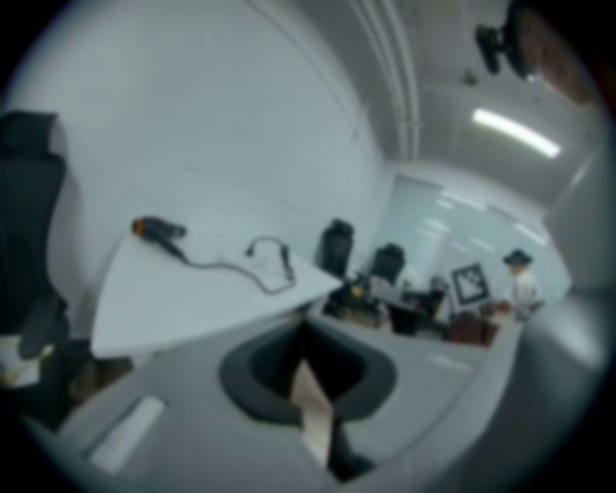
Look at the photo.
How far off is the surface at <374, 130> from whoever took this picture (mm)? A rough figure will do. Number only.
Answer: 1713
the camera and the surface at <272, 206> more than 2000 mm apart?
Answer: no
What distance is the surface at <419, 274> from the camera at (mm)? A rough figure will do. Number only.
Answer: 2008
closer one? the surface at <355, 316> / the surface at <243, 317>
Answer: surface at <243, 317>
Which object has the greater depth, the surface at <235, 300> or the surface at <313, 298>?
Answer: surface at <313, 298>
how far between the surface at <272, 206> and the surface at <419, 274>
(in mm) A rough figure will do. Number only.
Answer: 2442
